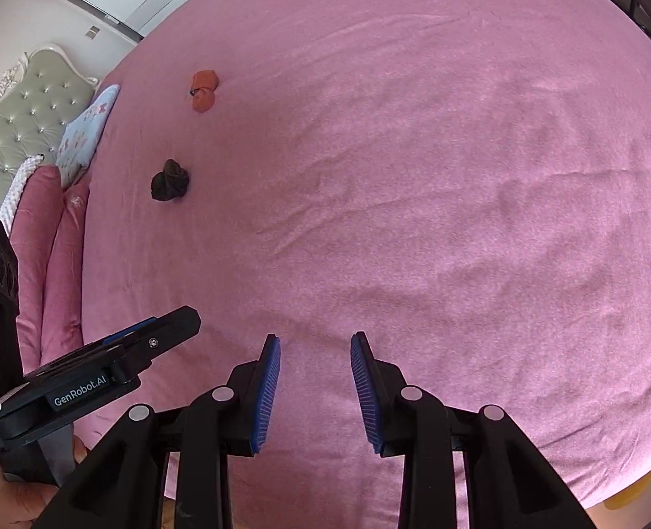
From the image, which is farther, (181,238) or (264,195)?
(181,238)

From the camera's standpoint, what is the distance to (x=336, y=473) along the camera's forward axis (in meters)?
0.231

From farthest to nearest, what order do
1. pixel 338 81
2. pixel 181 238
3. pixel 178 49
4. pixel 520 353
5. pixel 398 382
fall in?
pixel 178 49
pixel 181 238
pixel 338 81
pixel 520 353
pixel 398 382

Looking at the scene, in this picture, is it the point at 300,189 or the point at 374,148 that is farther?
the point at 300,189

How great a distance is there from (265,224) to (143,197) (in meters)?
0.345

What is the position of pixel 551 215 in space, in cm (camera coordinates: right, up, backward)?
(20.9, 4.6, -19.5)

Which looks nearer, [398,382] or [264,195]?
[398,382]

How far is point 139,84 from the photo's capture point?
2.206 ft

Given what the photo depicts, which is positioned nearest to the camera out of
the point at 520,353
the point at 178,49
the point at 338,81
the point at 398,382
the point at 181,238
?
the point at 398,382

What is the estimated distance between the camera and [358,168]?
28.3cm

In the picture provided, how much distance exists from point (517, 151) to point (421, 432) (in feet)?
0.902

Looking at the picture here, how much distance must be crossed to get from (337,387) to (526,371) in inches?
7.03

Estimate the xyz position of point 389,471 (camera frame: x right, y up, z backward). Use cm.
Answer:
(6.4, -19.7, -21.1)

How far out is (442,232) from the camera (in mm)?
238

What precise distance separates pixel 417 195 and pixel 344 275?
0.105 meters

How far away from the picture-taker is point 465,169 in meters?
0.236

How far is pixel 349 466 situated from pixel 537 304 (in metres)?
0.233

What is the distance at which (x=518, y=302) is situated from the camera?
0.199m

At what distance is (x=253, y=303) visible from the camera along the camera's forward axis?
12.34 inches

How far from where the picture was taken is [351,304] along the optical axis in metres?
0.264

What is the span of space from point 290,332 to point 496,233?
0.735 ft

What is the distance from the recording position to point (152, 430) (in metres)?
0.058

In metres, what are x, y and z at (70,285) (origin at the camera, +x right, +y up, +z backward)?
(-0.696, -0.053, -0.531)
